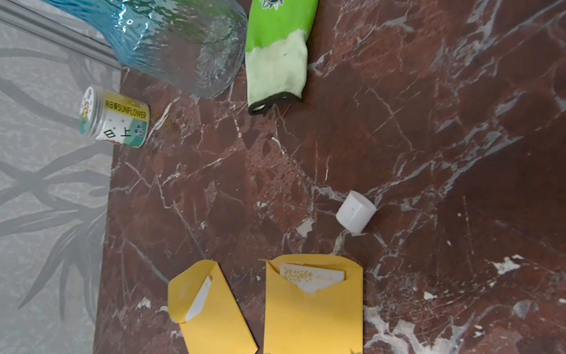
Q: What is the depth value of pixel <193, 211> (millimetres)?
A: 417 mm.
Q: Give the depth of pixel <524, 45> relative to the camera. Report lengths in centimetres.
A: 17.7 cm.
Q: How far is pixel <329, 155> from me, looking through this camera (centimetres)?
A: 26.9 cm.
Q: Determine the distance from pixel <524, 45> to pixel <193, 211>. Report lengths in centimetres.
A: 38.1 cm.
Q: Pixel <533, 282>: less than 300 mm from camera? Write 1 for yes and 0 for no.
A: 1
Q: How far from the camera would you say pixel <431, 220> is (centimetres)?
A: 19.7 cm.
